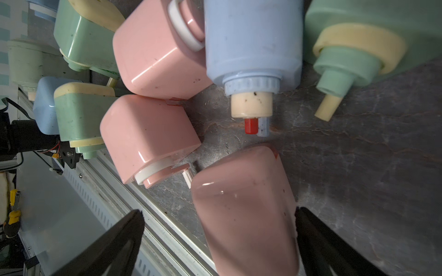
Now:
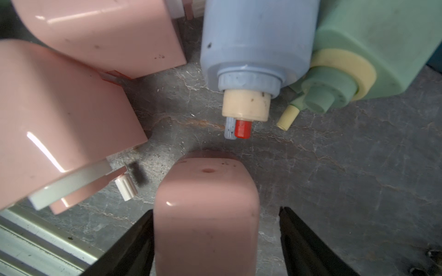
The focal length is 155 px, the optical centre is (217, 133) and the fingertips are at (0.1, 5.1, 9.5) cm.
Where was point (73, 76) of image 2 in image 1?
[149, 107]
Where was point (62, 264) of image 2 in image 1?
[163, 229]
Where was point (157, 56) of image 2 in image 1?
[194, 80]
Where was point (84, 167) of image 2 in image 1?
[156, 160]
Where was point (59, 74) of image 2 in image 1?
[141, 108]
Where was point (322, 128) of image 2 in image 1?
[396, 111]
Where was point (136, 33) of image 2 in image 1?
[172, 72]
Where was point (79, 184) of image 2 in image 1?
[154, 171]
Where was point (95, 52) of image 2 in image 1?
[157, 90]
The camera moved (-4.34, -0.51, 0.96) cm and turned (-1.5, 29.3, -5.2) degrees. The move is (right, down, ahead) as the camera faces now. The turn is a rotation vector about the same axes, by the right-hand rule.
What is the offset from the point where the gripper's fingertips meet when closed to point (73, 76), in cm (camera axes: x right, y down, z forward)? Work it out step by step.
Same point in image 1: (149, 107)
Lens distortion: small
Without the rotation = (149, 107) rotated by (1.5, -29.3, 5.2) degrees = (16, 74)
Disparity in x = 16 - 73 = -57 px
Pixels from centre = 16 - 217 = -201 px
Depth = (focal length · move right - pixels from centre · move ahead) / disparity = (155 · (-4.34) - (-201) · 0.96) / (-57) = (-672.7 - (-192.96)) / (-57) = -479.74 / (-57) = 8.4 cm
Right of the camera ≈ -7.9 cm
Down from the camera ≈ -2.9 cm
From the fingertips = (right, down, depth) - fingertips = (-7.9, -2.9, 8.4) - (0.1, 5.1, 9.5) = (-8.0, -8.0, -1.1) cm
Is that point where the fingertips would close? no
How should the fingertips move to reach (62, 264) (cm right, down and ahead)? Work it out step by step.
Same point in image 1: (163, 229)
Lens distortion: small
Without the rotation = (163, 229) rotated by (1.5, -29.3, 5.2) degrees = (30, 252)
Disparity in x = 30 - 62 = -32 px
Pixels from centre = 30 - 217 = -187 px
Depth = (focal length · move right - pixels from centre · move ahead) / disparity = (155 · (-4.34) - (-187) · 0.96) / (-32) = (-672.7 - (-179.52)) / (-32) = -493.18 / (-32) = 15.4 cm
Right of the camera ≈ -15.5 cm
Down from the camera ≈ 12.2 cm
From the fingertips = (right, down, depth) - fingertips = (-15.5, 12.2, 15.4) - (0.1, 5.1, 9.5) = (-15.6, 7.1, 5.9) cm
Is that point where the fingertips would close? no
